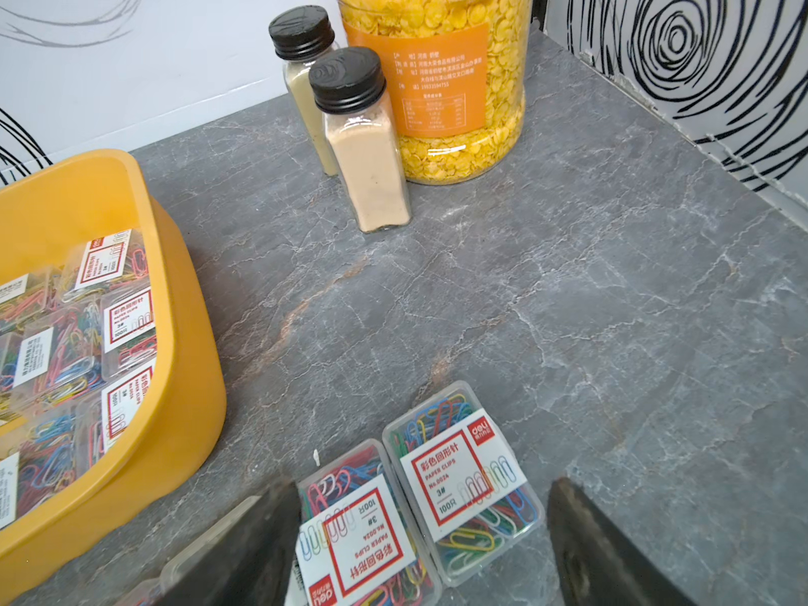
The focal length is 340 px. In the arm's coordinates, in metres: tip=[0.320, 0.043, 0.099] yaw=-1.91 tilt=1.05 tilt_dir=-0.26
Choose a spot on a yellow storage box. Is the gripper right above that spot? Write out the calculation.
Yellow storage box: at (91, 211)
Going straight down, the gripper lands at: (444, 512)
Gap right in the image ≈ -0.271 m
Gap up in the image ≈ 0.189 m
Image right, in the arm's axes = (cos(yaw), sin(yaw)) = (cos(-1.91), sin(-1.91)) = (-0.333, -0.943)
Image up, in the arm's axes = (-sin(yaw), cos(yaw)) = (0.943, -0.333)
Move = gap right * image right + gap up * image up = -0.271 * (-0.333, -0.943) + 0.189 * (0.943, -0.333) = (0.268, 0.193) m
New position = tip + move = (0.320, 0.043) + (0.268, 0.193) = (0.588, 0.236) m
Distance to move = sqrt(0.268^2 + 0.193^2) = 0.330 m
Lined up (within 0.02 m)? 0.330 >= 0.02, so no
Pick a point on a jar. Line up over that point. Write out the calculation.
Jar: at (451, 49)
Going straight down, the gripper lands at: (444, 512)
Gap right in the image ≈ 0.016 m
Gap up in the image ≈ 0.217 m
Image right, in the arm's axes = (cos(yaw), sin(yaw)) = (cos(-1.91), sin(-1.91)) = (-0.333, -0.943)
Image up, in the arm's axes = (-sin(yaw), cos(yaw)) = (0.943, -0.333)
Move = gap right * image right + gap up * image up = 0.016 * (-0.333, -0.943) + 0.217 * (0.943, -0.333) = (0.199, -0.087) m
New position = tip + move = (0.320, 0.043) + (0.199, -0.087) = (0.519, -0.044) m
Distance to move = sqrt(0.199^2 + (-0.087)^2) = 0.217 m
Lined up to begin with (within 0.02 m)? 0.217 >= 0.02, so no
